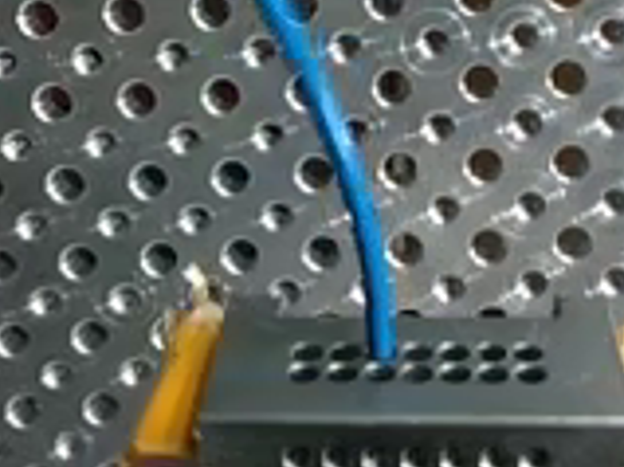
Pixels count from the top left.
What's the distance to the black connector near <417, 390> from the camera position? (Unit: cm) Tell me briefly. -> Close to 11.4 centimeters.
Report the point-to-point distance between point <25, 421> and the black connector near <417, 390>. (Unit: cm) Tell me briefly. -> Roughly 21.9 centimeters.
Which is nearer to us in this shot, point <535, 465> or point <151, 107>? Answer in a sentence. -> Point <535, 465> is the nearer one.
How far from the camera would you say point <468, 198> is? (Unit: cm) Answer in a sentence. -> That's 27.6 centimeters.
Which is at less depth: point <547, 127> or point <25, 421>? Answer in a sentence. -> Point <547, 127> is the nearer one.
